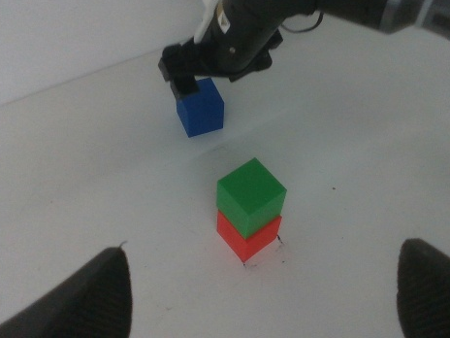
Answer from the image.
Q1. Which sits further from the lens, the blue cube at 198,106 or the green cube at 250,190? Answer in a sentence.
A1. As for the green cube at 250,190 and the blue cube at 198,106, the farther away is the blue cube.

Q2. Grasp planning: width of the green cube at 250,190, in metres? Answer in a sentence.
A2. The green cube at 250,190 has a width of 0.066 metres.

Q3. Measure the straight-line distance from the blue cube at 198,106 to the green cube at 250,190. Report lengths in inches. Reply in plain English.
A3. Straight-line distance, the blue cube at 198,106 to the green cube at 250,190: 6.9 inches.

